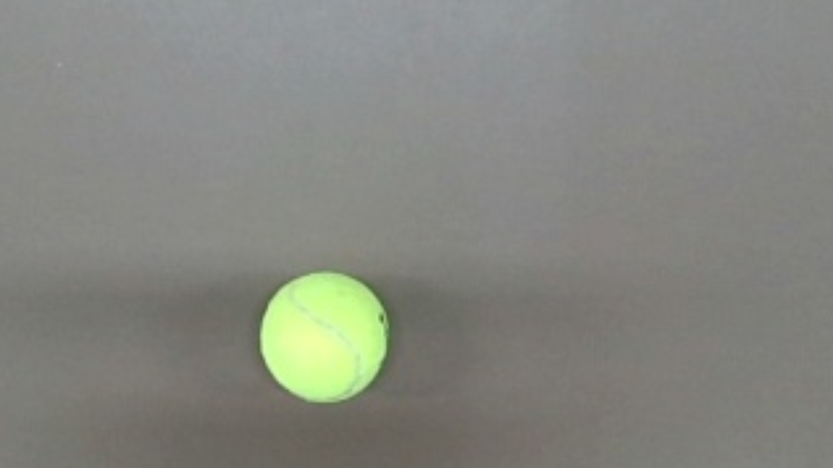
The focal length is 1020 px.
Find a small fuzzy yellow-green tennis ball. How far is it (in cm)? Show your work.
Location: (321, 324)
Endpoints: (324, 272), (324, 400)
Size in the image = 400 - 272 = 128 px
Actual size: about 6.2 cm
Depth = focal length * actual size / size in the image = 1020 * 6.2 / 128 = 49.4 cm
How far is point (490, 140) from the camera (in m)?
0.540
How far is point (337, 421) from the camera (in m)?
0.567
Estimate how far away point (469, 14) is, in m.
0.530
